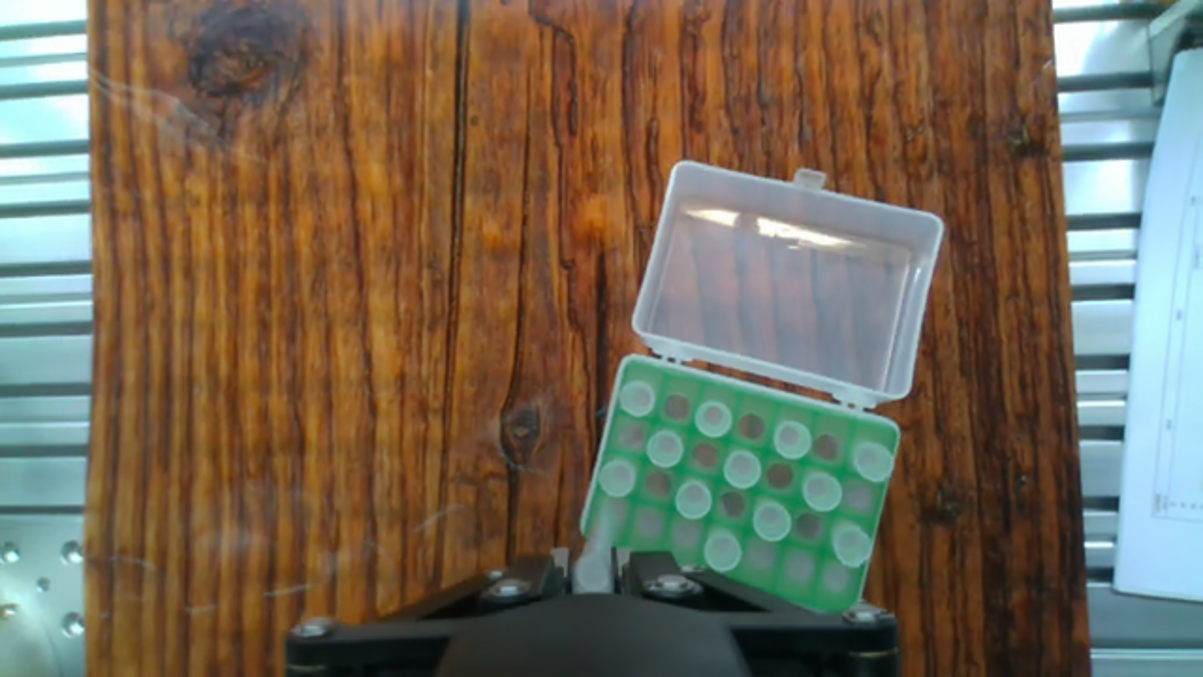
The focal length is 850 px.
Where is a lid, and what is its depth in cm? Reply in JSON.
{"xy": [782, 292], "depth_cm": 48.7}
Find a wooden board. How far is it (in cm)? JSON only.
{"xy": [382, 166], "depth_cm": 53.5}
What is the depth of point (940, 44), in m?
0.496
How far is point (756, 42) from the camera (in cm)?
50.9
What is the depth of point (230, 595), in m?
0.540
